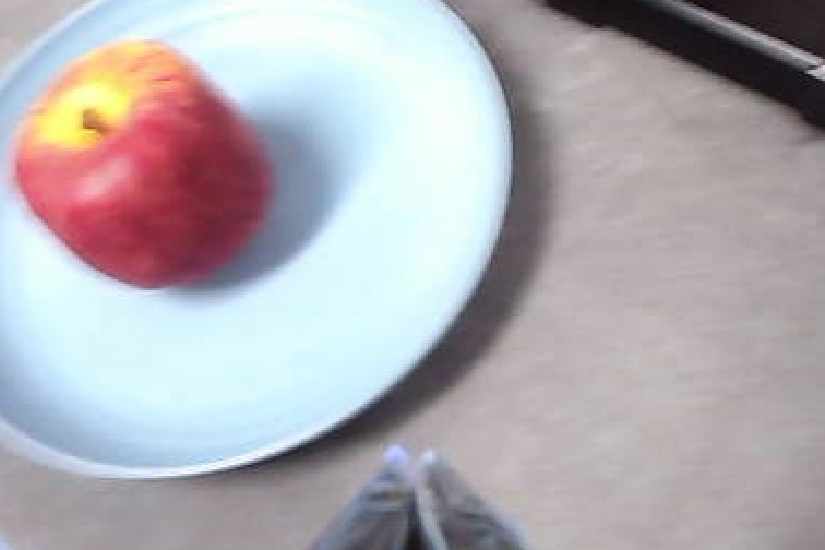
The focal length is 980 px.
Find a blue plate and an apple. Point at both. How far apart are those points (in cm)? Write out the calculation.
Blue plate: at (369, 92), depth ≈ 35.1 cm
Apple: at (147, 173), depth ≈ 28.0 cm
Gap across the image ≈ 7.1 cm
Depth gap = 35.1 - 28.0 = 7.1 cm
Straight-line distance = sqrt(gap across the image^2 + depth gap^2) = sqrt(7.1^2 + 7.1^2) = 10.0 cm
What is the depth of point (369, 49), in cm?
35.4
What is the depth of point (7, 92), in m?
0.36
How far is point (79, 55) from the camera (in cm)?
36.5
